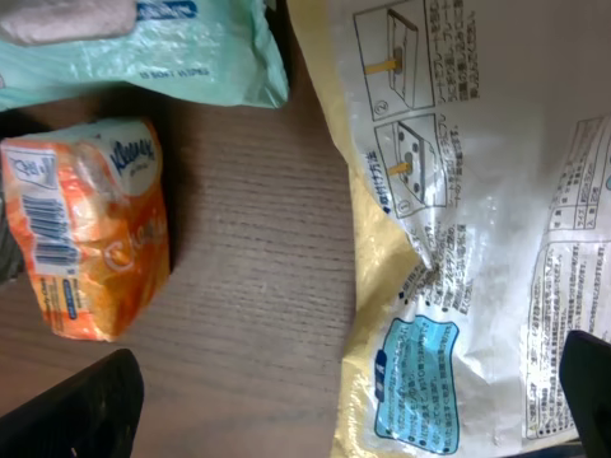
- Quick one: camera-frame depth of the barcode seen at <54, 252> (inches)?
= 5.2
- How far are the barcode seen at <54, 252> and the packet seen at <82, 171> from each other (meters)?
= 0.031
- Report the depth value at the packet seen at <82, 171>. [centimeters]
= 12.2
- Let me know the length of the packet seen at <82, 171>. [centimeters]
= 7.0
